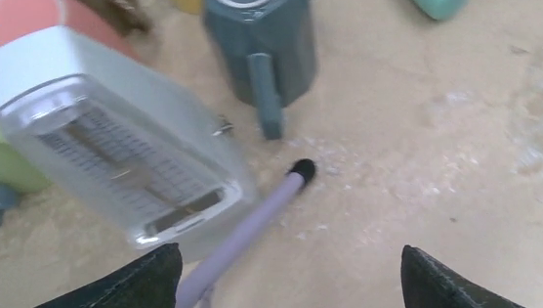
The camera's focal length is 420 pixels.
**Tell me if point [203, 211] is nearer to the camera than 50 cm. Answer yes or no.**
yes

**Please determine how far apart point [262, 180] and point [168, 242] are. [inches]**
about 3.8 in

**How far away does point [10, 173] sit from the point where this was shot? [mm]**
about 335 mm

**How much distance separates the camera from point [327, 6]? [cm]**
about 38.6 cm

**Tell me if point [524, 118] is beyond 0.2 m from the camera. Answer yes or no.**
yes

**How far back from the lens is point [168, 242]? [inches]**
about 11.1 in

